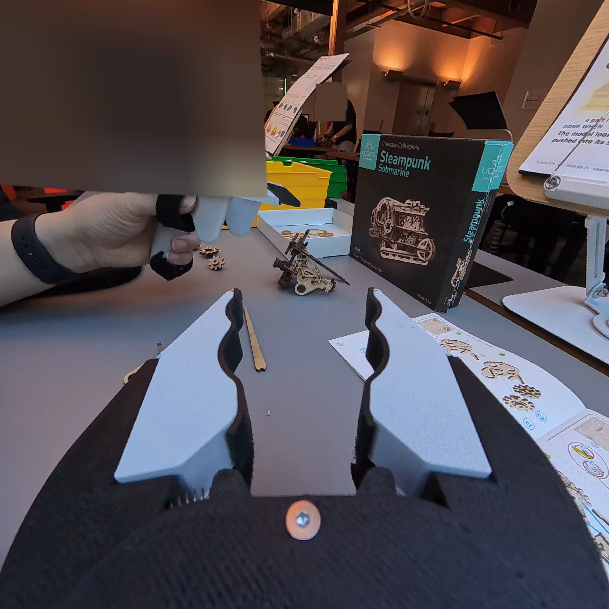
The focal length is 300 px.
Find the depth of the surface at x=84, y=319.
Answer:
about 29.6 centimeters
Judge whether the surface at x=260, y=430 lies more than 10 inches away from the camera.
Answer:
no
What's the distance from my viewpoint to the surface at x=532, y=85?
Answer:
about 393.2 centimeters
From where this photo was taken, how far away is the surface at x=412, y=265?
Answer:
about 36.1 centimeters
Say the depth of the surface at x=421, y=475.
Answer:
about 6.1 centimeters
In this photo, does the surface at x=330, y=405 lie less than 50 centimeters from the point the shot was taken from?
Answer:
yes
